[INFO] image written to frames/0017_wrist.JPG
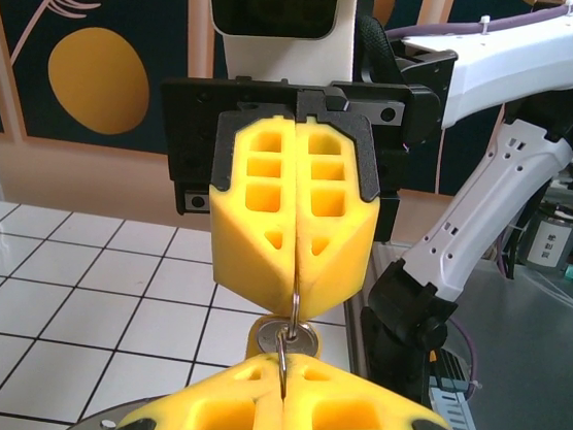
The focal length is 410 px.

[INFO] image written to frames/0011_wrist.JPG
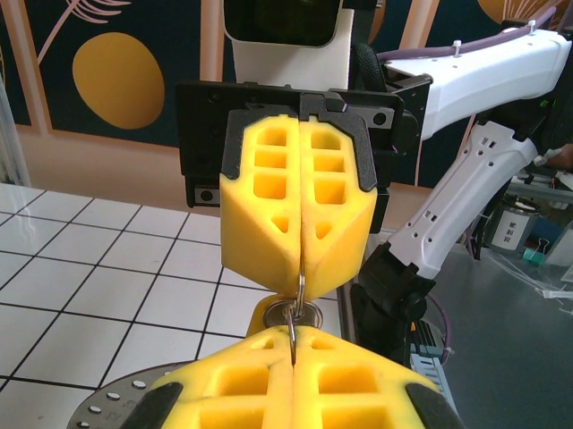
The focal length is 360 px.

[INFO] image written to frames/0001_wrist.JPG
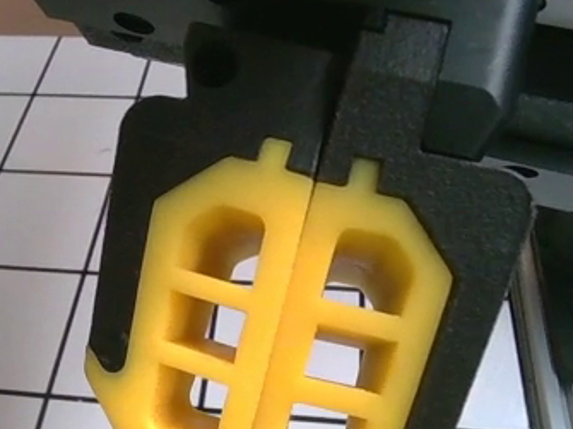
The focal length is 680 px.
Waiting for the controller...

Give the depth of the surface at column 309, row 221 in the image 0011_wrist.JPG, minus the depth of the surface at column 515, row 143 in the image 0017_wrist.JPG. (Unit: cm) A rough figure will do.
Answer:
-31 cm
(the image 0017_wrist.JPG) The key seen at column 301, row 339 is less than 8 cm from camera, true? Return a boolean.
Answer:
False
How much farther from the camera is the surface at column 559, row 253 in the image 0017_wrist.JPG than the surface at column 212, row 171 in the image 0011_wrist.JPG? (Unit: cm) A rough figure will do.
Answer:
57 cm
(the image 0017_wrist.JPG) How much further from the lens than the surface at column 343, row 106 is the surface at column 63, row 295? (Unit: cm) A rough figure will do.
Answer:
41 cm
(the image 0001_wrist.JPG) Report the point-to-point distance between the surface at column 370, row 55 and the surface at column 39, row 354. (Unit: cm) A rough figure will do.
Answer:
41 cm
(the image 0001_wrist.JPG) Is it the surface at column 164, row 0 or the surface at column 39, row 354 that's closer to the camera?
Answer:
The surface at column 164, row 0
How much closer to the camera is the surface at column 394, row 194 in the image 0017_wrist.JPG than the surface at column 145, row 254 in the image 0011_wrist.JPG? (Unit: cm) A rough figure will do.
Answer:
43 cm
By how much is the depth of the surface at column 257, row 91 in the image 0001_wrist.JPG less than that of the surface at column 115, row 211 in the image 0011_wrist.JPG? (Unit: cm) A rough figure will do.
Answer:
62 cm
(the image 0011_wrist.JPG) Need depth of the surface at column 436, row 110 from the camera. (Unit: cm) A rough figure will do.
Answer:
28 cm
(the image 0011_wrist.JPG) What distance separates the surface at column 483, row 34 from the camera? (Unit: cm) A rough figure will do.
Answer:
60 cm
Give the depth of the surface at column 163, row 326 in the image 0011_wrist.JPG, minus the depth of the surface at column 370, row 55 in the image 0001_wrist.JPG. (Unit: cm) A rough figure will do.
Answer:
41 cm
